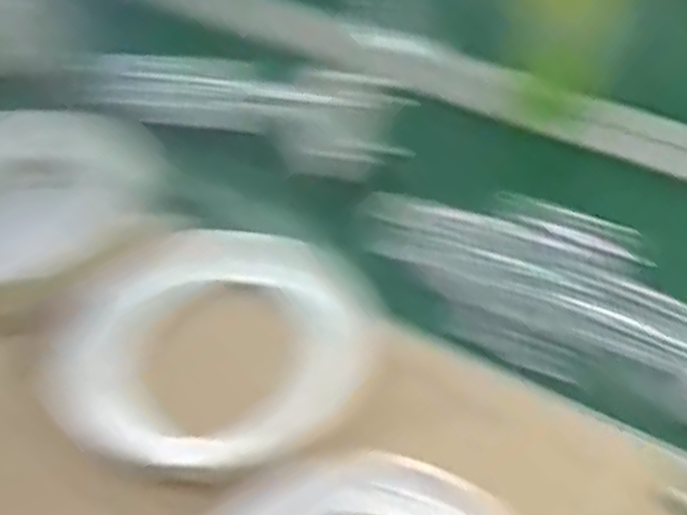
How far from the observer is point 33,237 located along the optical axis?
2.679ft

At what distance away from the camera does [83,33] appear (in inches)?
45.56

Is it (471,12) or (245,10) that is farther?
(245,10)

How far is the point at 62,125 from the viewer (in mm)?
793

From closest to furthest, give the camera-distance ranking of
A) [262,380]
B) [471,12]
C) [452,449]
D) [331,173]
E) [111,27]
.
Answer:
[452,449] < [262,380] < [331,173] < [471,12] < [111,27]

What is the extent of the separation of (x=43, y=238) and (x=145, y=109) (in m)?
0.168

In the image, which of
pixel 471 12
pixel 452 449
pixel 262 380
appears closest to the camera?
pixel 452 449

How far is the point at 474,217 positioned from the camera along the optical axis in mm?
671

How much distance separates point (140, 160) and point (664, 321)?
1.737ft

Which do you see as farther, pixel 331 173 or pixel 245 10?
pixel 245 10

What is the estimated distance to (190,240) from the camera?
70.0 cm

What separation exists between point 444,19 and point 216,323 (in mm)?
515

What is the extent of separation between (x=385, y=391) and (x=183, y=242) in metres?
0.225

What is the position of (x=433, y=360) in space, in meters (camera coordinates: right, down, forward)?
(0.073, 0.084, 0.646)

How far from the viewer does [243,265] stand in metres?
0.693

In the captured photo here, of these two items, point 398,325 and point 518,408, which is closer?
point 518,408

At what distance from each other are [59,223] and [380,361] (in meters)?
0.383

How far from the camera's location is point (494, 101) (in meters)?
1.030

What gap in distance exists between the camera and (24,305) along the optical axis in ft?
2.096

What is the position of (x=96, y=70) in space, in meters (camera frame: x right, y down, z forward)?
(-0.266, -0.201, 0.871)

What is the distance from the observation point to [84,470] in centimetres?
68.5

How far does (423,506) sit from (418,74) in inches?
24.70

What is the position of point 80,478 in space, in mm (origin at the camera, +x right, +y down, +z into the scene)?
(-223, 188, 688)
